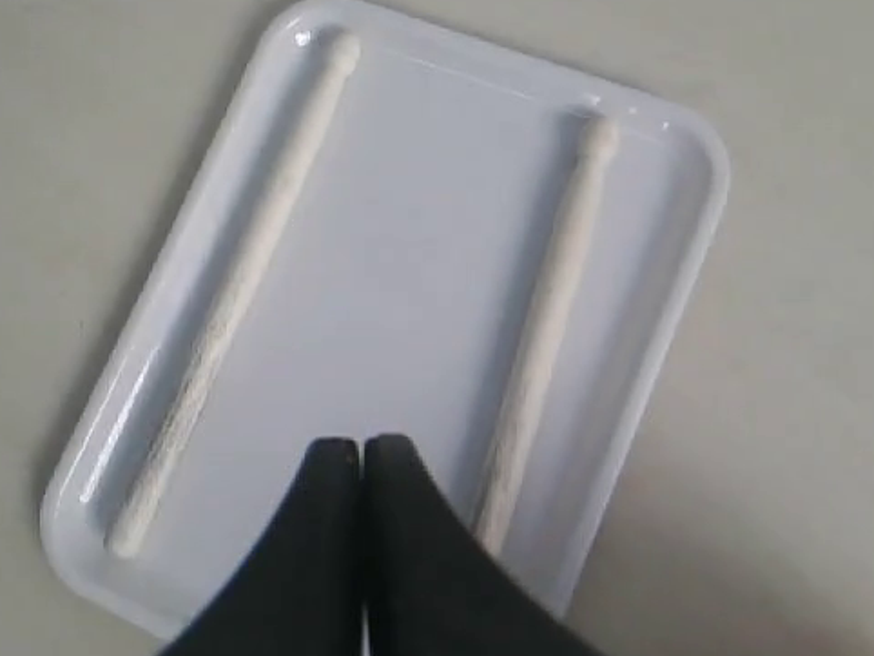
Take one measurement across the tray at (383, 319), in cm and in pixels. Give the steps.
Real span ≈ 19.7 cm
Edges: (154, 267), (625, 452)
Span in pixels = √((625 − 154)² + (452 − 267)²) = 506 px
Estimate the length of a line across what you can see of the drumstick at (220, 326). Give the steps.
Real span ≈ 23.1 cm
Edges: (118, 555), (351, 34)
Span in pixels = √((351 − 118)² + (555 − 34)²) = 571 px
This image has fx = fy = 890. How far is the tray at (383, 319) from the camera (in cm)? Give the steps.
Depth = focal length × real span ÷ span in pixels = 890 × 19.7 ÷ 506 = 34.7 cm
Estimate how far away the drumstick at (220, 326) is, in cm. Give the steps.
Depth = focal length × real span ÷ span in pixels = 890 × 23.1 ÷ 571 = 36.0 cm
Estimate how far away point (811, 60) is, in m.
0.35
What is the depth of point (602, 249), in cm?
34.4
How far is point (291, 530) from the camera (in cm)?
9.2
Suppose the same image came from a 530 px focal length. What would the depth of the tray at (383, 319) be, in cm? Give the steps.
Depth = focal length × real span ÷ span in pixels = 530 × 19.7 ÷ 506 = 20.6 cm
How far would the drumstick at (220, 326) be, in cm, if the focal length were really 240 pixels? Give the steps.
Depth = focal length × real span ÷ span in pixels = 240 × 23.1 ÷ 571 = 9.7 cm
